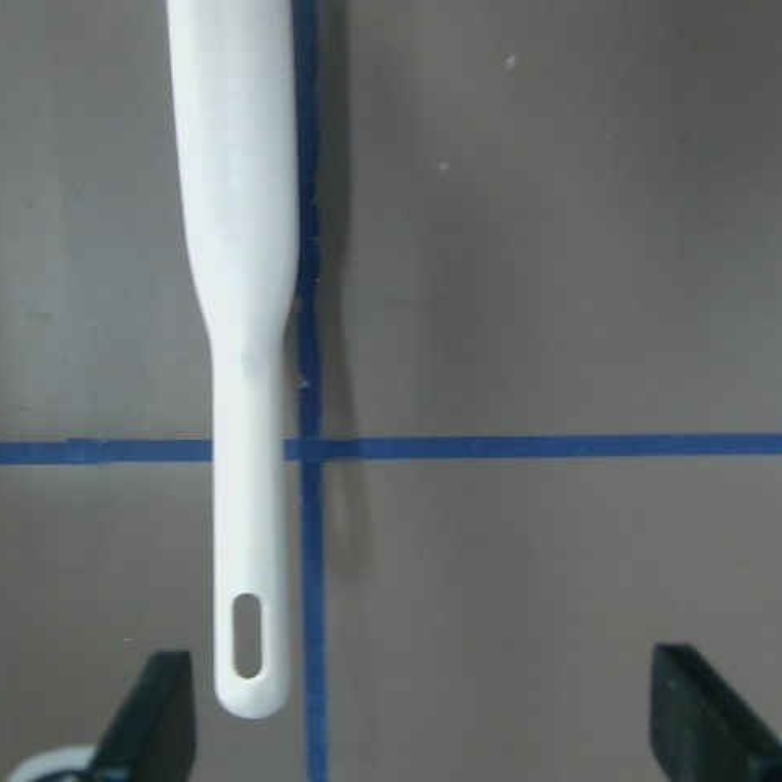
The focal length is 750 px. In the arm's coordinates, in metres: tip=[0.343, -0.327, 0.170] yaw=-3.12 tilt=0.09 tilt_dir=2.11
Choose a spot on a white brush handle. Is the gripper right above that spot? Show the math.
White brush handle: pixel (235, 243)
Spot straight below the gripper: (372, 456)
Gap right in the image: about -0.048 m
Gap up in the image: about 0.092 m
Image right, in the arm's axes = (cos(yaw), sin(yaw)) = (cos(-3.12), sin(-3.12)) = (-1.000, -0.022)
Image up, in the arm's axes = (-sin(yaw), cos(yaw)) = (0.022, -1.000)
Move = gap right * image right + gap up * image up = -0.048 * (-1.000, -0.022) + 0.092 * (0.022, -1.000) = (0.050, -0.091) m
New position = tip + move = (0.343, -0.327) + (0.050, -0.091) = (0.393, -0.418) m
Length of the move = sqrt(0.050^2 + (-0.091)^2) = 0.104 m
Lined up (within 0.02 m)? 0.104 >= 0.02, so no
